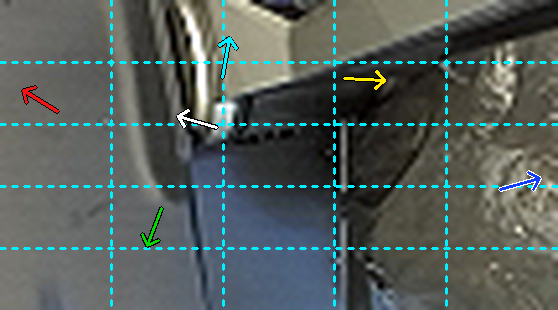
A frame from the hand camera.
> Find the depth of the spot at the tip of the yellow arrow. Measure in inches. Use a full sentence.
The spot at the tip of the yellow arrow lies at roughly 15.3 inches from the camera.
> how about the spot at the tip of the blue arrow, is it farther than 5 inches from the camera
yep
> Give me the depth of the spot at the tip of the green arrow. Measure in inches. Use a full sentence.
In camera coordinates, the spot at the tip of the green arrow has a depth of 15.8 inches.
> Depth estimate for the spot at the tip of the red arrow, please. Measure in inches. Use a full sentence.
From the lens, the spot at the tip of the red arrow is about 14.0 inches away.
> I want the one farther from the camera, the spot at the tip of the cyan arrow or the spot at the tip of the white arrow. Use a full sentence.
Of the spot at the tip of the cyan arrow and the spot at the tip of the white arrow, the one sitting further away is the spot at the tip of the white arrow.
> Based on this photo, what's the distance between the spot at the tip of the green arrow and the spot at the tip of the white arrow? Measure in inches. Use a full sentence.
The spot at the tip of the green arrow and the spot at the tip of the white arrow are 4.7 inches apart.
